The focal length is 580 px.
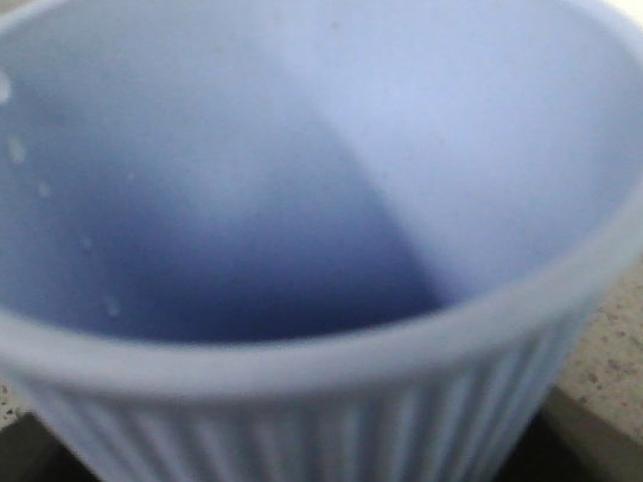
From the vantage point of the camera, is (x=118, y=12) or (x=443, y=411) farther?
(x=118, y=12)

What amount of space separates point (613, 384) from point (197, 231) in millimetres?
116

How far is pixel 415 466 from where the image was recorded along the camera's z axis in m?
0.062

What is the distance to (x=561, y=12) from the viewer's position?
0.083 metres

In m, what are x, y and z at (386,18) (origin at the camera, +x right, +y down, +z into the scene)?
(0.011, -0.039, 0.102)

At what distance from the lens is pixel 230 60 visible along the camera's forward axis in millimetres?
106

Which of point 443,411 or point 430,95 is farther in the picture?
point 430,95

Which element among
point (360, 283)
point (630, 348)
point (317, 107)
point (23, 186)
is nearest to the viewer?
point (23, 186)

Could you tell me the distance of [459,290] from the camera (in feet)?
0.384

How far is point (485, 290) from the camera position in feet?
0.360

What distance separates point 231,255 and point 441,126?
53 mm

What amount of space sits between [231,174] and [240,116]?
0.012 meters

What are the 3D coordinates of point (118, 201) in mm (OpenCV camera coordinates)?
(-37, -7, 104)

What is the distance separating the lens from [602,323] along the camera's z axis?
0.170m

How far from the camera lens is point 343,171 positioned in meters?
0.119

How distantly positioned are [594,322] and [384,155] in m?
0.096

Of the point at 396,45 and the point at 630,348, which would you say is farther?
the point at 630,348

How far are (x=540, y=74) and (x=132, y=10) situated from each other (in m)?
0.066

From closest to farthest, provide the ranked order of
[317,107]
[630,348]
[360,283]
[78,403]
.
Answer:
1. [78,403]
2. [317,107]
3. [360,283]
4. [630,348]

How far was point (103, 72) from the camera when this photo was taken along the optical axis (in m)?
0.095

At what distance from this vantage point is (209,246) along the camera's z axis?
0.406 ft

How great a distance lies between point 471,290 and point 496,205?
2.0 cm

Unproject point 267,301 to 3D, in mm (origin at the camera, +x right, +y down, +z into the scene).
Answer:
(-13, 14, 139)
